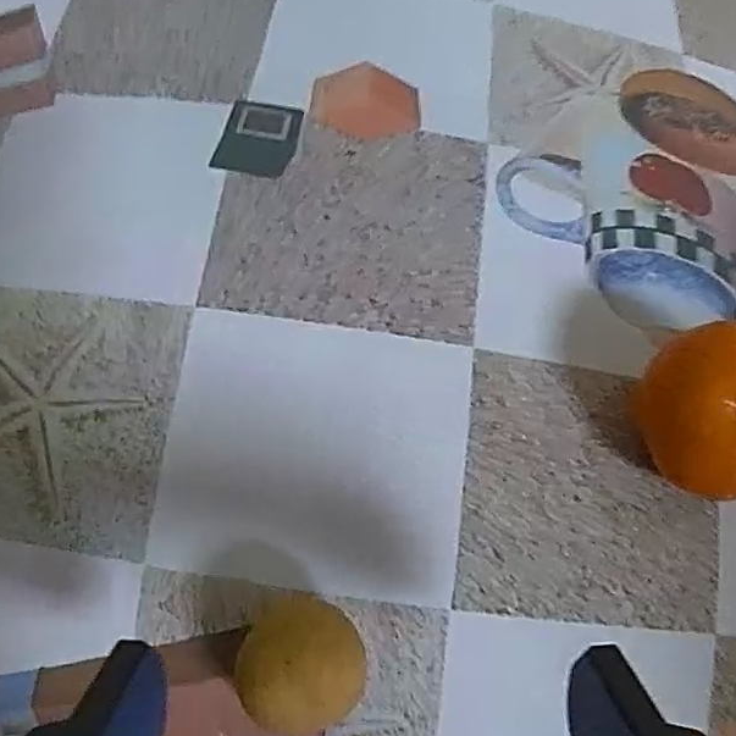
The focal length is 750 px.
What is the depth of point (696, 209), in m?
0.191
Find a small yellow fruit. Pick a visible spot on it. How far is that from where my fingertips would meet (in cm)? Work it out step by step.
Where the fingertips would meet: pixel (359, 649), depth ≈ 13.1 cm
Small yellow fruit: pixel (300, 660), depth ≈ 13.2 cm
Ahead = object depth − fingertip depth = 13.2 − 13.1 = 0.1 cm
Right of the fingertips ≈ -1.1 cm
Down from the fingertips ≈ 0.3 cm
Total distance = √(ahead² + right² + down²) = √(0.1² + (-1.1)² + 0.3²) = 1.1 cm
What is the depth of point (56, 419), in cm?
16.0
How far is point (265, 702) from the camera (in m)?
0.132
